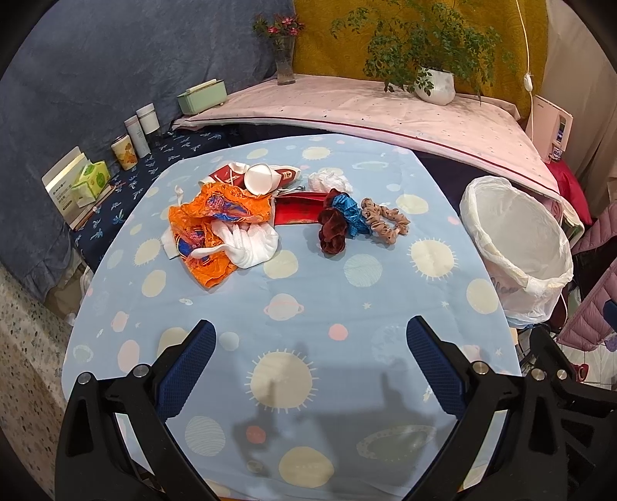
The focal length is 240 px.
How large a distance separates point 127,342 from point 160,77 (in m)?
1.028

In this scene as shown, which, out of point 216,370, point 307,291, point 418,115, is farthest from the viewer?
point 418,115

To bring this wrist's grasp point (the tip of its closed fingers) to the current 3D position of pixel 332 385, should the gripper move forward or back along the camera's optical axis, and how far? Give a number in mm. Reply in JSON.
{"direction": "forward", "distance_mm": 64}

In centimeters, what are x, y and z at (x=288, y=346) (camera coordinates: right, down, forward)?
(-2.1, 9.7, 22.6)

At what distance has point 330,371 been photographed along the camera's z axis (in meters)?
0.204

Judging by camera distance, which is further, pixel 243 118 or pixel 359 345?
pixel 243 118

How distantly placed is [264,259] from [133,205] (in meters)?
0.488

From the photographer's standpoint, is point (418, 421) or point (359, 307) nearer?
point (418, 421)

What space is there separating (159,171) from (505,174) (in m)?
0.951

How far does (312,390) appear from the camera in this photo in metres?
0.193

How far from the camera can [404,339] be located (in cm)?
21.6

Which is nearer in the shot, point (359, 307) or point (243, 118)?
point (359, 307)

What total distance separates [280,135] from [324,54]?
2.456ft

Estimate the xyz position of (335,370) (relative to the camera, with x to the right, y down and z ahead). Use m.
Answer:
(0.025, 0.114, 0.204)

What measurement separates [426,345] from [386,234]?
211 mm

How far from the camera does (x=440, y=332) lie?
0.700ft

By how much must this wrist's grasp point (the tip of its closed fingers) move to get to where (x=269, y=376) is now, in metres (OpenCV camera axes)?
(-0.039, 0.088, 0.075)

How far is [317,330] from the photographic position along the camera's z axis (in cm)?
23.4

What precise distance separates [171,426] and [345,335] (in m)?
0.216

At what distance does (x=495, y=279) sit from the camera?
256 mm

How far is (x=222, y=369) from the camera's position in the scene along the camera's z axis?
21.2cm

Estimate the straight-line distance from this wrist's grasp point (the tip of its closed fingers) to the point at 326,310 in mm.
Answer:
123

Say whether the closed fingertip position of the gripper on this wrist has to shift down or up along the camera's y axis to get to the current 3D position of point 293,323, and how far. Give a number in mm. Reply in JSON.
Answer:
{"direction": "down", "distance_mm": 42}

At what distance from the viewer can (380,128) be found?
48.9 cm

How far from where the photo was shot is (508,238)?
0.389 metres

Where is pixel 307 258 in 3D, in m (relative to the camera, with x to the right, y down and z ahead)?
(-0.002, 0.010, 0.298)

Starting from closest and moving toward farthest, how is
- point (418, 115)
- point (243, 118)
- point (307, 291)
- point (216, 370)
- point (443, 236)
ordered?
1. point (216, 370)
2. point (307, 291)
3. point (443, 236)
4. point (418, 115)
5. point (243, 118)
